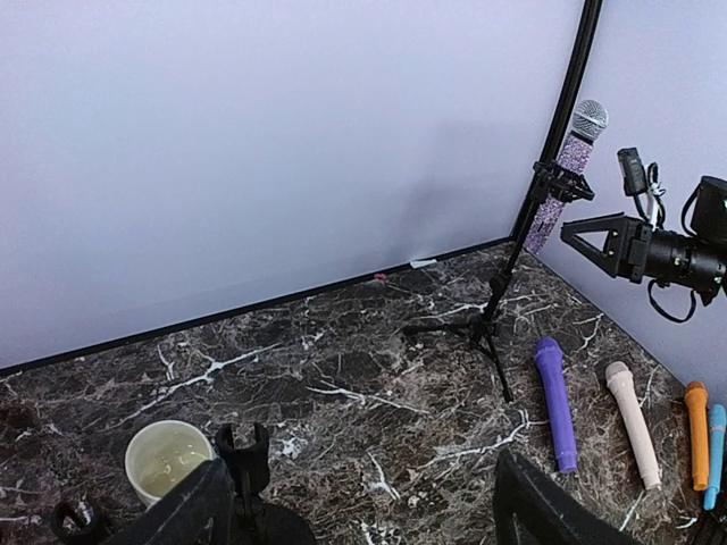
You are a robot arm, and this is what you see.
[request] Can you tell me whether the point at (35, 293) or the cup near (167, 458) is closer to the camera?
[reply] the cup near (167, 458)
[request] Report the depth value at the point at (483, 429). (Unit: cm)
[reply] 48.7 cm
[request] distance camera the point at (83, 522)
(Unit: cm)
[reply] 17.6 cm
